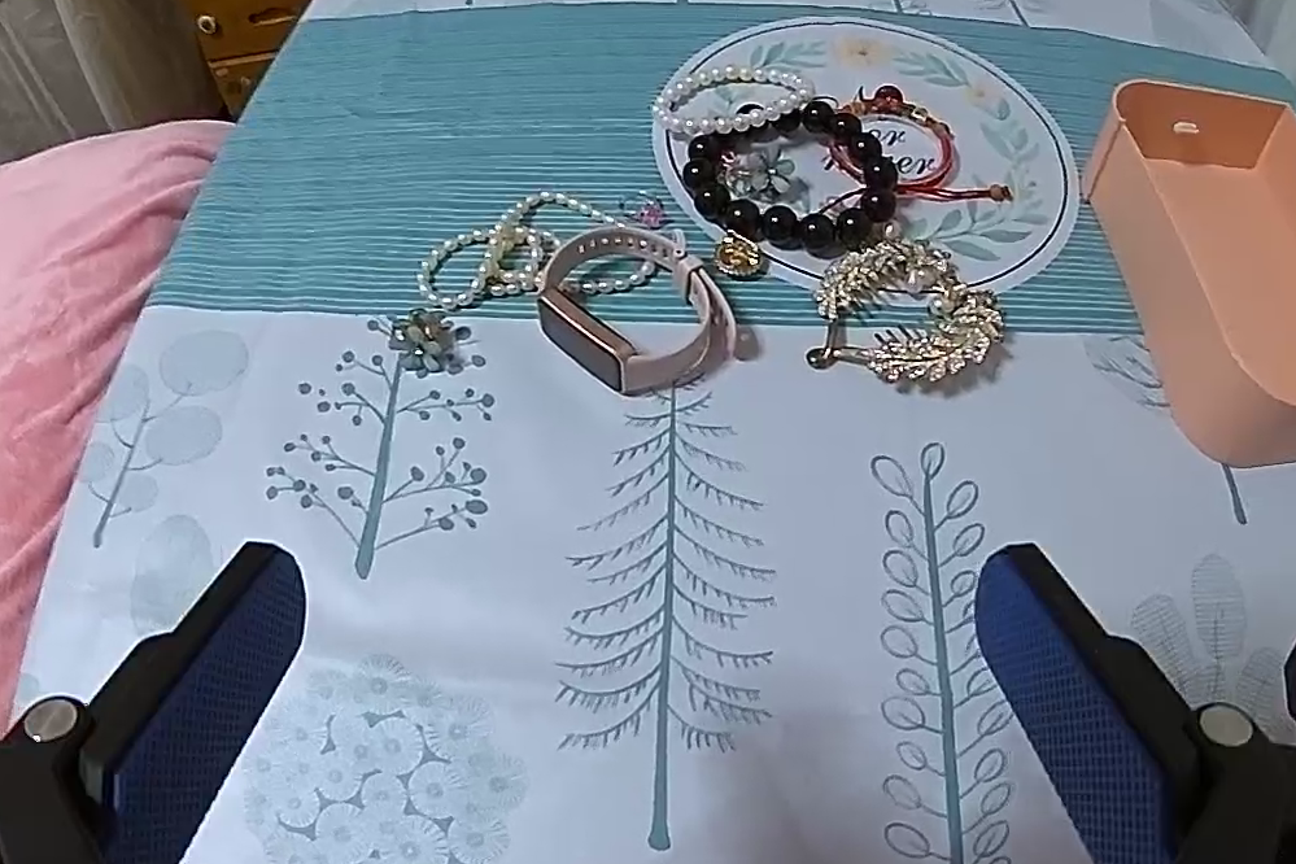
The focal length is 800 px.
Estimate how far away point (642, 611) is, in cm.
23.0
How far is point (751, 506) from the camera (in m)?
0.249
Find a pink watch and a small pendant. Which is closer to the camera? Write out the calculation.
Pink watch: pixel (596, 344), depth: about 26.5 cm
Small pendant: pixel (740, 257), depth: about 30.6 cm
Depths: 26.5 < 30.6
Answer: pink watch
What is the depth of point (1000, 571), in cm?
10.2
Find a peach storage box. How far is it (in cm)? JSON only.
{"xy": [1281, 332], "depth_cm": 27.0}
